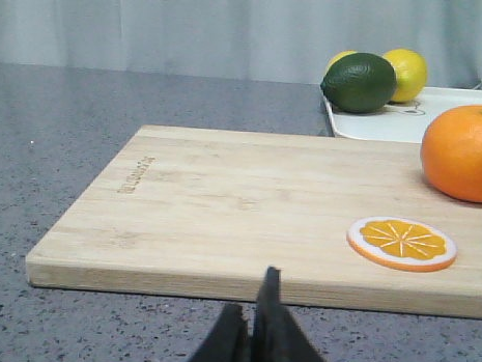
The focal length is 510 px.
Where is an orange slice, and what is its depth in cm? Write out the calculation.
Position in the image: (396, 243)
Edges: (347, 232), (455, 255)
Span in pixels = √((455 - 347)² + (255 - 232)²) = 110 px
True span ≈ 5.7 cm
Depth = focal length × true span / span in pixels = 510 × 5.7 / 110 = 26.4 cm
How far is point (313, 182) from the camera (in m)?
0.36
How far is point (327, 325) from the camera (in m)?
0.24
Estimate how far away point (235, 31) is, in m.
0.73
